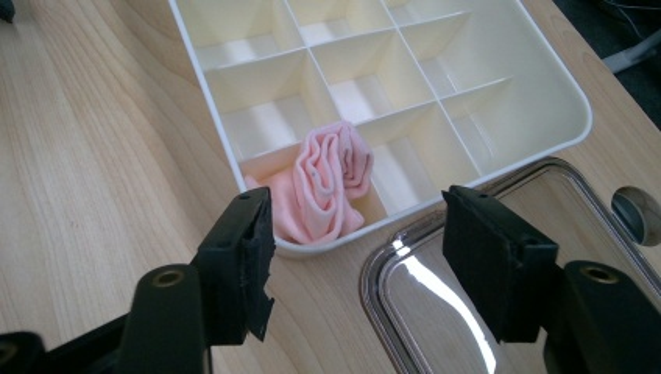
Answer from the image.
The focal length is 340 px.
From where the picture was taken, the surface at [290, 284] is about 20.6 centimeters away.
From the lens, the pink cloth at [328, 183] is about 16.6 centimeters away.
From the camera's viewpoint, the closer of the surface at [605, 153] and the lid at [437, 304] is the lid at [437, 304].
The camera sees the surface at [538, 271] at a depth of 6.8 centimeters.
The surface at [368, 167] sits 18.2 centimeters from the camera.
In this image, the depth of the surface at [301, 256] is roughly 21.3 centimeters.
